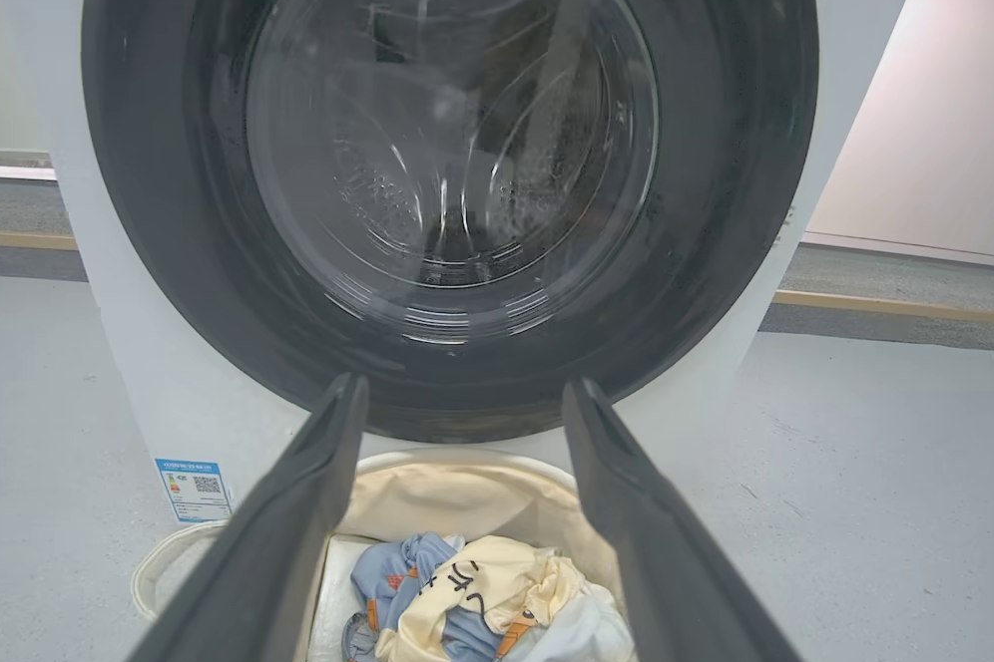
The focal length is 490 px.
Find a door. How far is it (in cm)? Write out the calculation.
Position in the image: (145, 238)
Endpoints: (119, 215), (783, 215)
Size in the image = 783 - 119 = 664 px
Actual size ~ 47.2 cm
Distance from the camera = focal length * actual size / size in the image = 490 * 47.2 / 664 = 34.8 cm
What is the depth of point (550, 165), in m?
0.40
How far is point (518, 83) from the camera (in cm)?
36.3
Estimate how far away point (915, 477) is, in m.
0.81
